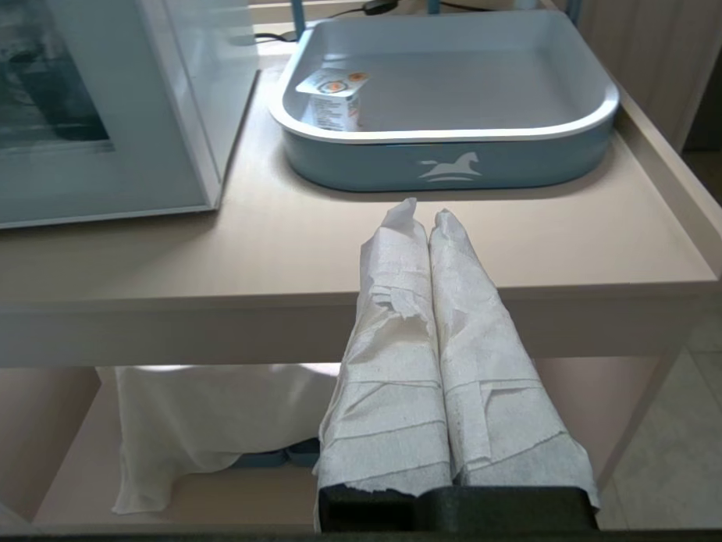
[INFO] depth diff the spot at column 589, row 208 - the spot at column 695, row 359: -88.4cm
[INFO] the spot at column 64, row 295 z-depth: 42.1cm
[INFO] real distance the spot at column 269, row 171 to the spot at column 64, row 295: 22.2cm
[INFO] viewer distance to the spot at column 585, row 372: 64.3cm
